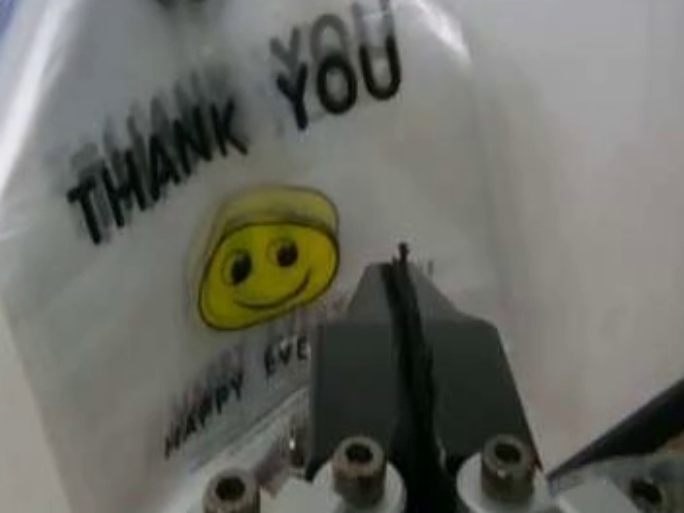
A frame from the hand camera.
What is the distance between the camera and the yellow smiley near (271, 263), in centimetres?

45.0 cm

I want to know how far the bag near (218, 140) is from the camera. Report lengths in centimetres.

41.9 cm

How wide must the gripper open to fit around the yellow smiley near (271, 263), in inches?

3.6 in

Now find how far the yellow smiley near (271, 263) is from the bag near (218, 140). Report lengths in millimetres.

74 mm

